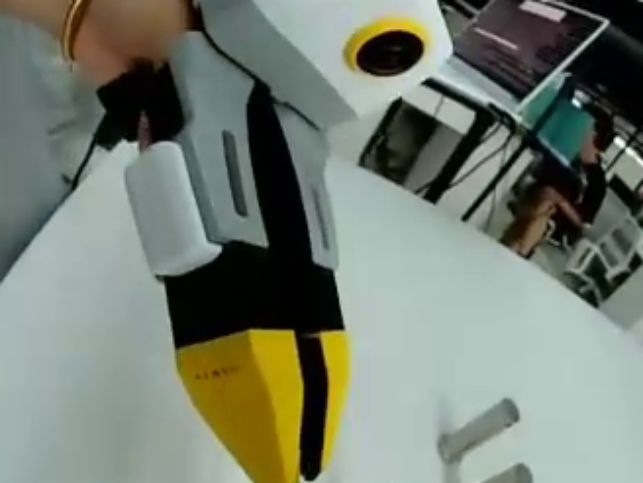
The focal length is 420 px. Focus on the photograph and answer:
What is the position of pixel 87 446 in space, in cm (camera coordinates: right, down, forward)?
(-11.4, 9.6, 16.0)

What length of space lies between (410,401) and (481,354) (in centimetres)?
13.0

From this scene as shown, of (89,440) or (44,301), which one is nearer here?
(89,440)

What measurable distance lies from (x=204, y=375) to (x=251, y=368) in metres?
0.013

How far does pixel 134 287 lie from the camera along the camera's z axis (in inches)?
9.78

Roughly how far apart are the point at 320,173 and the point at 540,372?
396 mm

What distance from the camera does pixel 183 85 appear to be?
10.0 cm

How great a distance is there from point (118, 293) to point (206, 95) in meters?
0.181

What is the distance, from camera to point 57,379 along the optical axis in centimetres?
17.7

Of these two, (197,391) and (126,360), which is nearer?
(197,391)

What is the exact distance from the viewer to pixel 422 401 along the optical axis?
11.50 inches

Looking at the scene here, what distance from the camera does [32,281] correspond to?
0.699 ft

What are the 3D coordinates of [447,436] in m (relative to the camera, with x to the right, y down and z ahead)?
(0.095, 0.134, 0.265)

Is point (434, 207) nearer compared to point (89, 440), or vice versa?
point (89, 440)

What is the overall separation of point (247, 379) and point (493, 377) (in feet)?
1.111

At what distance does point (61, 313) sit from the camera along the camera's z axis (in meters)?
0.209

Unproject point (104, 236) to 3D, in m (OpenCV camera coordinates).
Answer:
(-0.153, -0.009, 0.270)

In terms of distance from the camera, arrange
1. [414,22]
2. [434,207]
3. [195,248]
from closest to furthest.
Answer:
[195,248]
[414,22]
[434,207]

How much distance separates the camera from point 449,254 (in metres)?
0.506

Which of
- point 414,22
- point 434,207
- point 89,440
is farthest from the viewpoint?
point 434,207

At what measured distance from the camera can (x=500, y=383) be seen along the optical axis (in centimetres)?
35.9

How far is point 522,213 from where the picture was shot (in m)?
2.237

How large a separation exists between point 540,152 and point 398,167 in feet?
3.232
